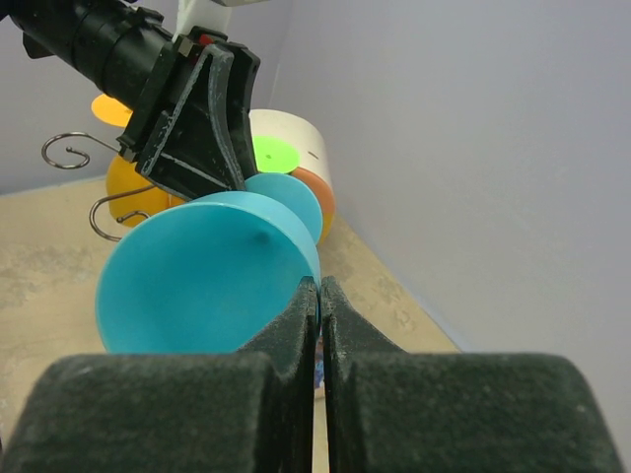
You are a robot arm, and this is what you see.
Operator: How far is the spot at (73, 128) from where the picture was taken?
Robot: Roughly 75.1 cm
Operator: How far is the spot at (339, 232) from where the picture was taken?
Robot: Roughly 91.3 cm
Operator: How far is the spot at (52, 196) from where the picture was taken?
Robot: Roughly 75.5 cm
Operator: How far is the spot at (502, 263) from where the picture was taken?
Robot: Roughly 67.6 cm
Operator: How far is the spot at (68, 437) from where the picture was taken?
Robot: Roughly 3.1 cm
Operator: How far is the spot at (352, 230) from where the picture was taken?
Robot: Roughly 92.7 cm
